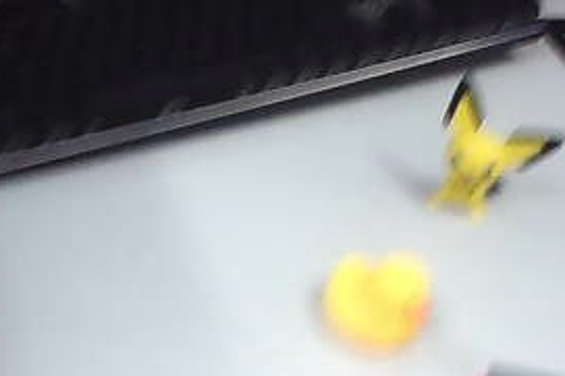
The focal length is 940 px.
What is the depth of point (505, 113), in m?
0.625
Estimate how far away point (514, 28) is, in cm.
64.1
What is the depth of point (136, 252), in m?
0.475
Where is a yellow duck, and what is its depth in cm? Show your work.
Position in the image: (379, 302)
Endpoints: (320, 303), (431, 303)
Size in pixels = 431 - 320 = 111 px
Physical size ≈ 5.4 cm
Distance from the camera = focal length × physical size / size in pixels = 940 × 5.4 / 111 = 45.7 cm
